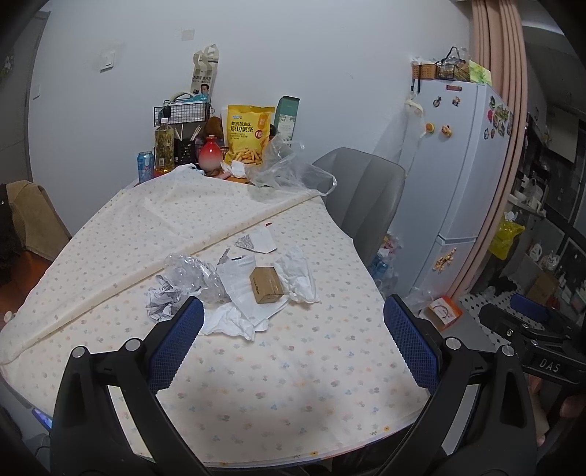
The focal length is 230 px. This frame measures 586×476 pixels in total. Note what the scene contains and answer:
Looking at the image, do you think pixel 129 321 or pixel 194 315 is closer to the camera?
pixel 194 315

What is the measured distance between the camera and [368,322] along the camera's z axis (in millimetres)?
314

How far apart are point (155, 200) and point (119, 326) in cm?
41.2

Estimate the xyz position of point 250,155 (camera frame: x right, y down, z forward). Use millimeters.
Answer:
(-178, -330, 894)

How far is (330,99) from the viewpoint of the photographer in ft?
3.420

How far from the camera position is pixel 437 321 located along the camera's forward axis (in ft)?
3.734

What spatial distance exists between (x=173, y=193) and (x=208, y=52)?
2.580ft

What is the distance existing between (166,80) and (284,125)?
0.671 meters

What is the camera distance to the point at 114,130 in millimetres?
836

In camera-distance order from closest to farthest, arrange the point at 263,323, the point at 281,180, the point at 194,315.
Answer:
the point at 194,315 < the point at 263,323 < the point at 281,180

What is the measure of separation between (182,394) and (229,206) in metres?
0.485

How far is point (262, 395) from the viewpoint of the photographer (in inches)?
7.93

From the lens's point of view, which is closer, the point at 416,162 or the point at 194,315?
the point at 194,315

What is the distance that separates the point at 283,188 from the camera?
24.06 inches

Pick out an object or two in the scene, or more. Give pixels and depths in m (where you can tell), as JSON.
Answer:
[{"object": "torn white packet", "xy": [258, 240], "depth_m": 0.430}, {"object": "yellow snack bag", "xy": [249, 133], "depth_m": 0.848}, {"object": "crushed clear plastic bottle", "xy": [193, 275]}, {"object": "floral cloth", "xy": [278, 381], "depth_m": 0.220}, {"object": "small brown cardboard box", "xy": [267, 285], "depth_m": 0.301}, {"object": "crumpled printed wrapper", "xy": [160, 300], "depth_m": 0.233}]

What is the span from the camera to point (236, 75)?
87.9 cm

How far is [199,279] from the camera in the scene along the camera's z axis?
0.270m

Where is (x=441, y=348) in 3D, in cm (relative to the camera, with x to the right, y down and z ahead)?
(5.5, 4.2, 6.2)
